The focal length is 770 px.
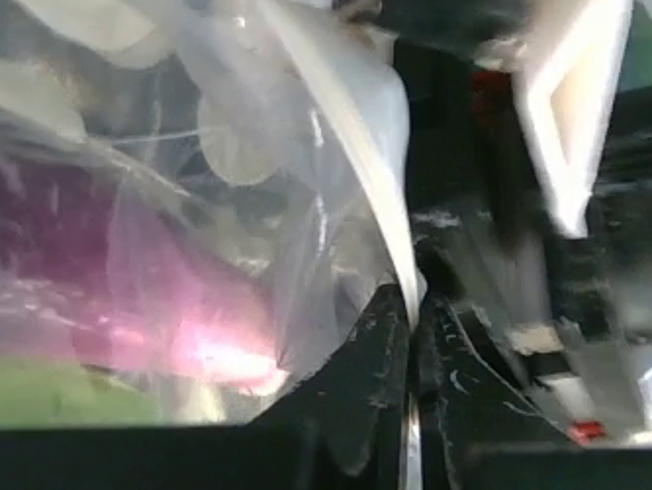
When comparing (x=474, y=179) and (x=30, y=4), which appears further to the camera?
(x=30, y=4)

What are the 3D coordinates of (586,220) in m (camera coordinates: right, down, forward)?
(0.047, -0.004, 0.134)

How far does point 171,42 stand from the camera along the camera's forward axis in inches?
7.98

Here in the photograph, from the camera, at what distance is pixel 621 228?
0.445 ft

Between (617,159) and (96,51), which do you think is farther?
(96,51)

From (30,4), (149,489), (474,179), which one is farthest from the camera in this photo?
(30,4)

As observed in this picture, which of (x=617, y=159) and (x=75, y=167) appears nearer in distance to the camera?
(x=617, y=159)

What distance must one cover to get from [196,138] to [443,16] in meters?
0.131

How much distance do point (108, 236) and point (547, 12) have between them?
0.143 metres

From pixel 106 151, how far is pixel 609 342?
13.7 centimetres

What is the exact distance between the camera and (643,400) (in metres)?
0.155

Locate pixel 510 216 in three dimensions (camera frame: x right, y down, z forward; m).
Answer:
(0.032, -0.005, 0.132)

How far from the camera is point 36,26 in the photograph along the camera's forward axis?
0.616 feet

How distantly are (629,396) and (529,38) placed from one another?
0.275ft

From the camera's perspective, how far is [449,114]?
13.9cm

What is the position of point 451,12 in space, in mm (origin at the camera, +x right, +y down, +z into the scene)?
(16, -30, 95)

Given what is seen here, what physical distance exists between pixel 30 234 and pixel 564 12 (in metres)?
0.149

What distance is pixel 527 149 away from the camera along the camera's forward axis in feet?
0.428

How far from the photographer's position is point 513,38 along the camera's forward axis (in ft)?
0.326

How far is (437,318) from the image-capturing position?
127 mm

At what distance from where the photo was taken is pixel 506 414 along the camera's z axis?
8.8 cm

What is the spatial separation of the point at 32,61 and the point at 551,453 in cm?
18.4

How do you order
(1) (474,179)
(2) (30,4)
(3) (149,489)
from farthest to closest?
(2) (30,4), (1) (474,179), (3) (149,489)
